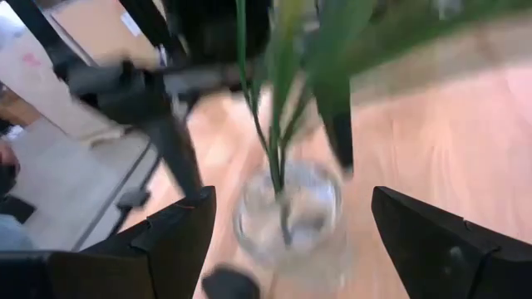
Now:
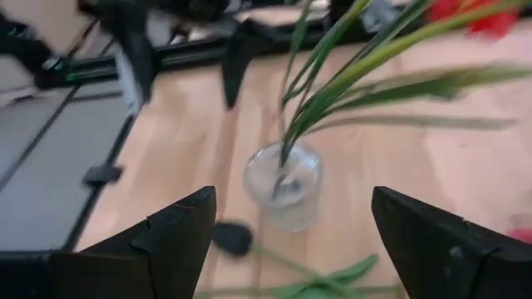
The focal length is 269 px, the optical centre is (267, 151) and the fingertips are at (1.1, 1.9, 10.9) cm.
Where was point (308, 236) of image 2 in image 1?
[336, 297]
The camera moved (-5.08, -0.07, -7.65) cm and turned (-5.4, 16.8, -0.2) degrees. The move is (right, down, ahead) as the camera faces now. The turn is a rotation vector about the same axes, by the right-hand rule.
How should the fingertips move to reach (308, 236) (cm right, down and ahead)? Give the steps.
Match in image 1: (336, 297)
Lens distortion: small
Corrected for the turn = (336, 297) rotated by (5.4, -16.8, 0.2) degrees = (254, 262)
Shift in x = 254 - 308 = -54 px
Pixels from centre = 254 - 267 = -13 px
Depth = (focal length · move right - pixels from centre · move ahead) / shift = (269 · (-5.08) - (-13) · (-7.65)) / (-54) = (-1366.52 - 99.45) / (-54) = -1465.97 / (-54) = 27.1 cm
Right of the camera = (x - centre x) · depth / focal length = (308 - 267) · 27.1 / 269 = 4.1 cm
Down from the camera = (y - centre y) · depth / focal length = (236 - 151) · 27.1 / 269 = 8.6 cm
From the fingertips = (right, down, depth) - fingertips = (4.1, 8.6, 27.1) - (1.1, 1.9, 10.9) = (3.0, 6.7, 16.2) cm
If I closed now, would that point be between the fingertips? no
